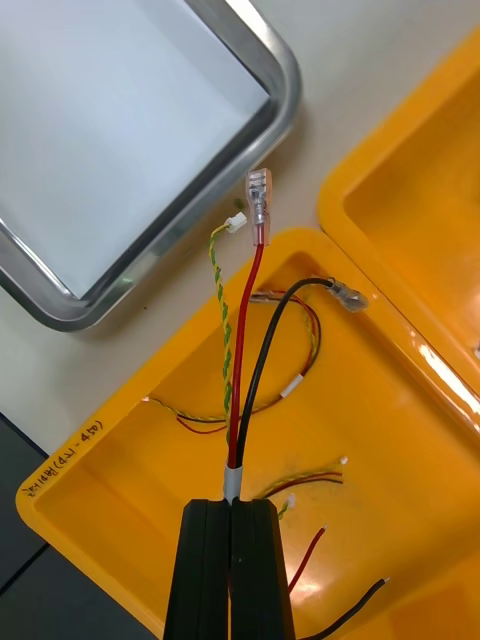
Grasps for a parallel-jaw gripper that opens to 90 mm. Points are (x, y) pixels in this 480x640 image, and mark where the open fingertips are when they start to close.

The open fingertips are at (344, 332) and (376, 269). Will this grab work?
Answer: Yes

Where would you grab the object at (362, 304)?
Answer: [[334, 319], [363, 272]]

